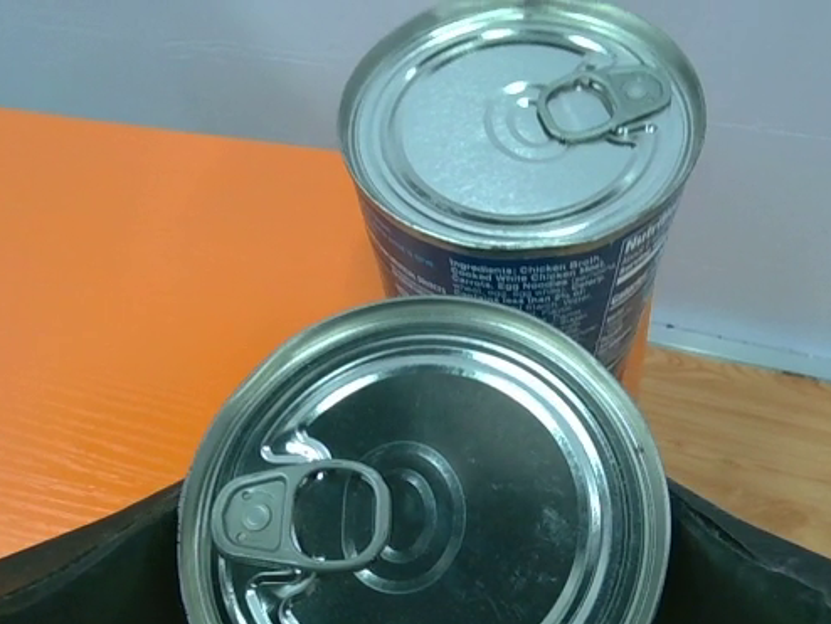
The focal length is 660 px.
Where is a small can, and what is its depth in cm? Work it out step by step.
Location: (520, 135)
Opposite edges: (343, 94), (673, 211)
Size in the image = √((673 - 343)² + (211 - 94)²) = 350 px
Actual size ≈ 8.5 cm
Distance from the camera = focal length × actual size / size in the image = 660 × 8.5 / 350 = 16.0 cm
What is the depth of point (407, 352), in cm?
12.6
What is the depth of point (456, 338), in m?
0.13
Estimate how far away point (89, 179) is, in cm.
30.7
